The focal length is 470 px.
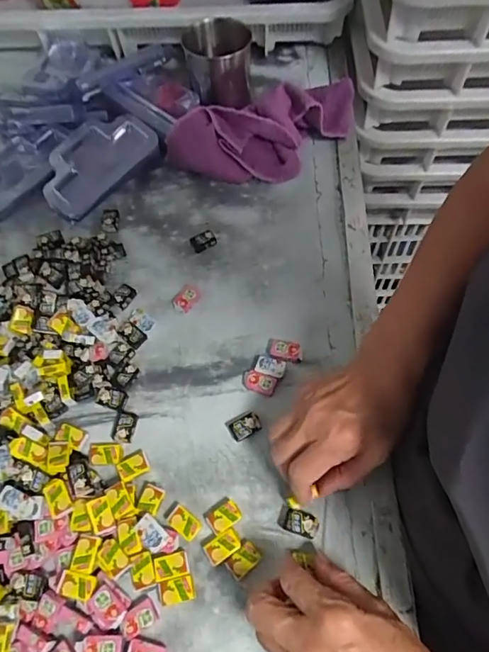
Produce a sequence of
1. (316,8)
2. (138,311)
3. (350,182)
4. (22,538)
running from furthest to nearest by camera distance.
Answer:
(316,8) > (350,182) > (138,311) > (22,538)

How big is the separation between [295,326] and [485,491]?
25.2 cm

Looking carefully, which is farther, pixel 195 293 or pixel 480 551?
pixel 195 293

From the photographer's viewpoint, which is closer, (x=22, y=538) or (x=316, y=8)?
(x=22, y=538)

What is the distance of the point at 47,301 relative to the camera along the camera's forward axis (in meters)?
0.466

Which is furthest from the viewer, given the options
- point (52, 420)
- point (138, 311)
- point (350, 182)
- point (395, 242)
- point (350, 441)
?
point (395, 242)

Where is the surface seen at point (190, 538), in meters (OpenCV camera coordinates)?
(-0.043, 0.170, 0.377)

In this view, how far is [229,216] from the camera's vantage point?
0.533 metres

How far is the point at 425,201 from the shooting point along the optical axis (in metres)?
0.753

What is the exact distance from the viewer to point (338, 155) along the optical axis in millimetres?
571

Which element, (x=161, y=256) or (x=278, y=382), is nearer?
(x=278, y=382)

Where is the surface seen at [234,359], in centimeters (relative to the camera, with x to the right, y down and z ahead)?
(-0.9, 3.2, 45.0)

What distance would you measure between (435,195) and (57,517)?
0.681m

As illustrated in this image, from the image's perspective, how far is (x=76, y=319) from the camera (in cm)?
45.8

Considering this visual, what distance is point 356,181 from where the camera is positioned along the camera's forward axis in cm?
54.9

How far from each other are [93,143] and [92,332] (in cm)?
24.5

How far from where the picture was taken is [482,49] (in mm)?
532

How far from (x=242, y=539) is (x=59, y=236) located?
1.173 ft

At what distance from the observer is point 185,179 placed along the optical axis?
22.34 inches

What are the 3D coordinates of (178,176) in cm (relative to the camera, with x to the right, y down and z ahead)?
(-8.0, -18.1, 57.1)

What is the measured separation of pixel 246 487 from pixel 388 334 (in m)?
0.172

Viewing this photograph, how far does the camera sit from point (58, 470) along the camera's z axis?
0.392 m

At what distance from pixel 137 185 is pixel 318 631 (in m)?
0.482
